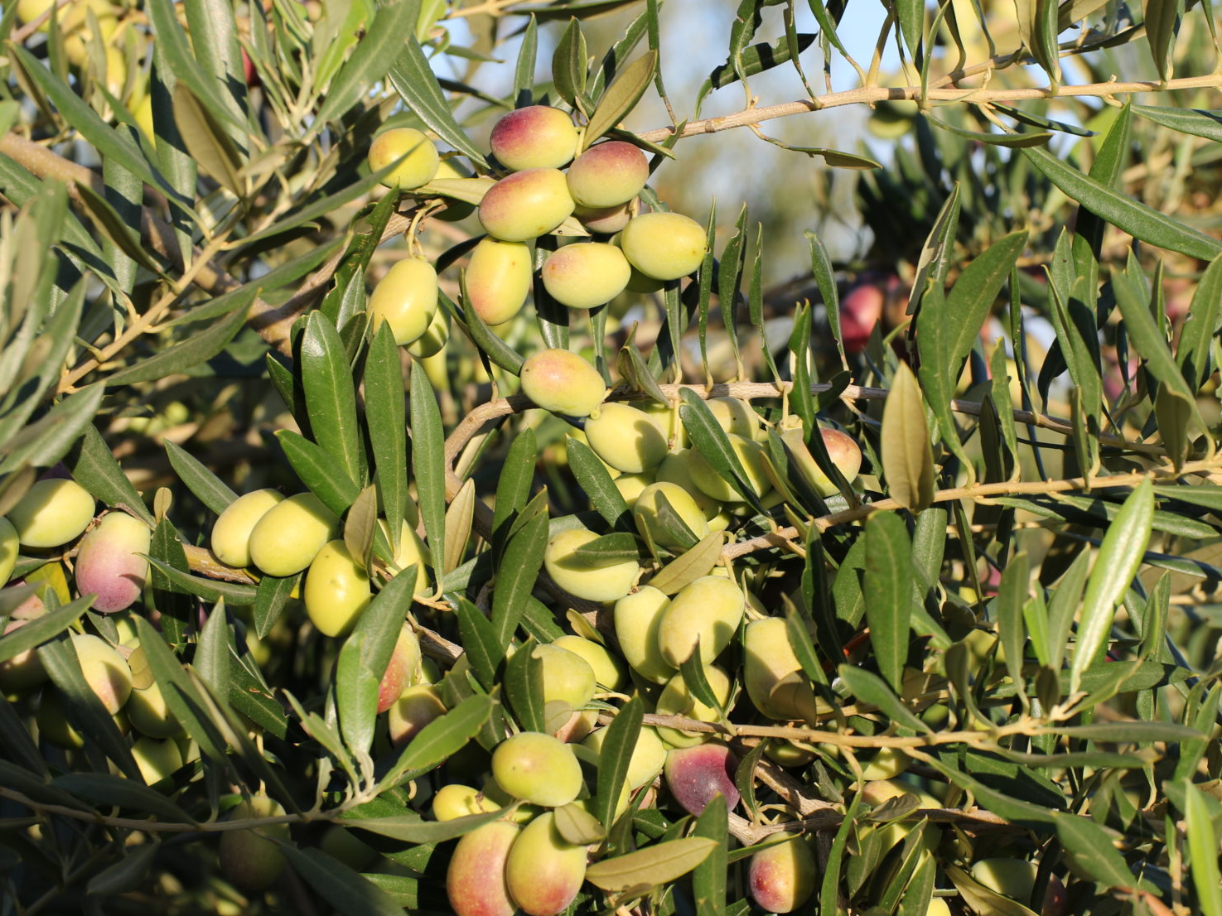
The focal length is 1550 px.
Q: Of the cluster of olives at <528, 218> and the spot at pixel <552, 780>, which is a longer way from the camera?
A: The cluster of olives at <528, 218> is farther.
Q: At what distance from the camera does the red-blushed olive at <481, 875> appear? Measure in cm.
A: About 33.1 cm from the camera.
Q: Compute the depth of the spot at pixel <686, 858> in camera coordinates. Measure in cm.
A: The camera is 31.1 cm from the spot at pixel <686, 858>.
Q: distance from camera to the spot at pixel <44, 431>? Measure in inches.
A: The depth is 11.7 in.
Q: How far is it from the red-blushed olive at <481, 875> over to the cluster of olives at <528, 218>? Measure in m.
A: Looks like 0.156 m.
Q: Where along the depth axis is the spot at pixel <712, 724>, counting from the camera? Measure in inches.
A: 13.4 in.
